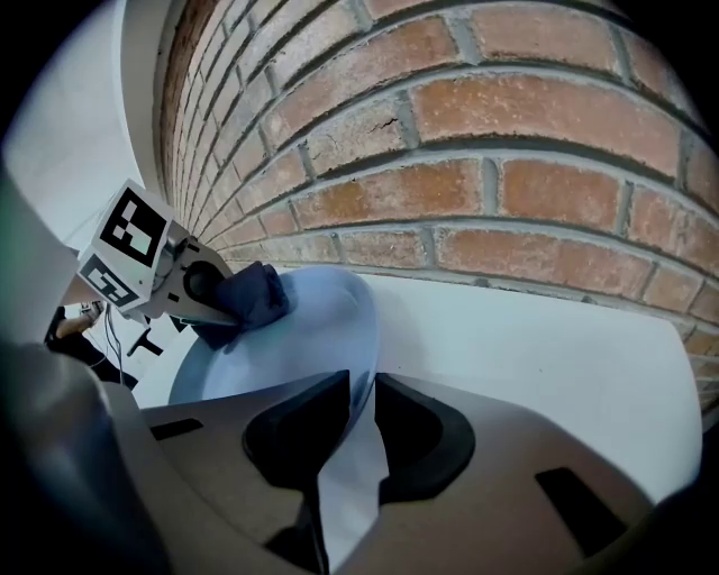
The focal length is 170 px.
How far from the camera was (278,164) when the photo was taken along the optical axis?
0.187 metres

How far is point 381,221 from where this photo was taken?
6.86 inches

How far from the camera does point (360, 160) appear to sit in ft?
0.457

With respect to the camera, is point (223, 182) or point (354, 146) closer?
point (354, 146)

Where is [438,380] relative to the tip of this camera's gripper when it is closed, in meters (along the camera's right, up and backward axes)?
(0.070, -0.020, -0.011)

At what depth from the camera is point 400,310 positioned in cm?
17.9

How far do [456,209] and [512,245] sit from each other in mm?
59

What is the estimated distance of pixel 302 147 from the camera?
15.5 cm

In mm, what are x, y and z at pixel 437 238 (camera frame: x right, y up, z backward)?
(77, 49, -153)

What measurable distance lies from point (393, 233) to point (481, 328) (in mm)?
128

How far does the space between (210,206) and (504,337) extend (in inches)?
28.44

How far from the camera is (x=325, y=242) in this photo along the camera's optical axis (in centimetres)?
24.1

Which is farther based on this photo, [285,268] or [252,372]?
[285,268]

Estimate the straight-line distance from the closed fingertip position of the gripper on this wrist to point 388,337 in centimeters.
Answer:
6.8

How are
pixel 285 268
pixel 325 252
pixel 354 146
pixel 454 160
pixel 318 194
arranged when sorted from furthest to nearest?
pixel 285 268
pixel 325 252
pixel 318 194
pixel 354 146
pixel 454 160

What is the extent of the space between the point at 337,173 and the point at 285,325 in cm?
18.0

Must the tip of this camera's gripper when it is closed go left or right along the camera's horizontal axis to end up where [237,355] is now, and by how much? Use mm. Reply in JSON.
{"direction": "left", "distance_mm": 144}

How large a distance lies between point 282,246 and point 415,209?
0.871 feet

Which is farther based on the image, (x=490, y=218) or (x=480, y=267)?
(x=480, y=267)

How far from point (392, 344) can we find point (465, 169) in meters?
0.164

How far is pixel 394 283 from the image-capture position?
208 mm

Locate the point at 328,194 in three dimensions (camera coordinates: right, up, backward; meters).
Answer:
(-0.036, 0.112, -0.184)

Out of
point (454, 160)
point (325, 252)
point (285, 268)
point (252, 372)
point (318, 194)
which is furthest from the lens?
point (285, 268)

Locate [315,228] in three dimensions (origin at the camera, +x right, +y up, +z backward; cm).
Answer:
(-6.4, 8.8, -23.4)

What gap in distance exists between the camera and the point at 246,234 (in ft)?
1.219

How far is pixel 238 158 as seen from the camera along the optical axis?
0.213 m

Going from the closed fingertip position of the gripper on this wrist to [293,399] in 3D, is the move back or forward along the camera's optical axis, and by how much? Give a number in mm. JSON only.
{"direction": "back", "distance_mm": 38}
